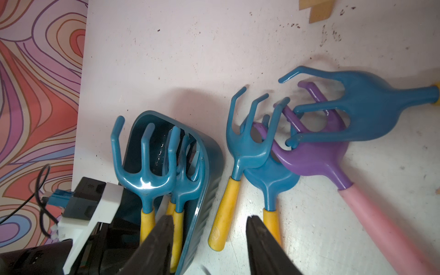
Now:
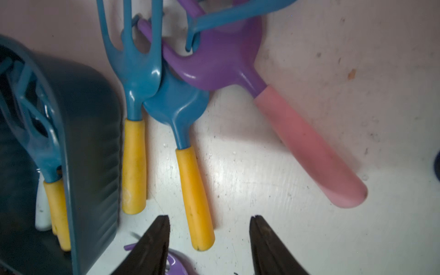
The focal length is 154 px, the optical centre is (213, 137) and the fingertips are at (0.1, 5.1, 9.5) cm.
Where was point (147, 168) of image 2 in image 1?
[232, 215]
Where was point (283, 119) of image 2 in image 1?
[368, 213]
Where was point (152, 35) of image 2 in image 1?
[266, 134]
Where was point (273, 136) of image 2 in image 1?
[354, 222]
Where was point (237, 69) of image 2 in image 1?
[328, 167]
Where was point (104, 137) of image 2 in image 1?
[212, 186]
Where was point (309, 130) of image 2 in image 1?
[395, 229]
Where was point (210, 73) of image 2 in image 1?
[304, 164]
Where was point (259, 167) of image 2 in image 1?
[338, 246]
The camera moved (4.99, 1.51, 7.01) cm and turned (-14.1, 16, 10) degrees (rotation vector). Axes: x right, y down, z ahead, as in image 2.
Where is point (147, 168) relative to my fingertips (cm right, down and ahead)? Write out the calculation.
Same point in image 1: (232, 215)
Lens distortion: small
Corrected for the turn = (232, 215) rotated by (14.1, -16, -10) degrees = (198, 171)
Parallax in x = 198 - 147 = 51 px
Pixels from centre = 198 - 213 = -15 px
Depth = (focal length * move right - pixels from centre * move ahead) / parallax = (154 * 4.99 - (-15) * 7.01) / 51 = (768.46 - (-105.15)) / 51 = 873.61 / 51 = 17.1 cm
Right of the camera ~ -7.4 cm
Down from the camera ~ 3.2 cm
Offset = (right, down, depth) - fingertips = (-7.4, 3.2, 17.1) - (0.1, 5.1, 9.5) = (-7.5, -1.9, 7.6) cm
If I closed now, would that point be between the fingertips? no
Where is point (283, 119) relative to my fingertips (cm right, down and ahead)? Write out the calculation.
Same point in image 1: (368, 213)
Lens distortion: small, but non-square pixels can throw off triangulation
Depth ~ 11.2 cm
Right of the camera = (x - centre x) * depth / focal length = (283 - 213) * 11.2 / 154 = 5.1 cm
Down from the camera = (y - centre y) * depth / focal length = (119 - 137) * 11.2 / 154 = -1.3 cm
Offset = (right, down, depth) - fingertips = (5.1, -1.3, 11.2) - (0.1, 5.1, 9.5) = (5.0, -6.4, 1.7) cm
If I closed now, would that point be between the fingertips? no
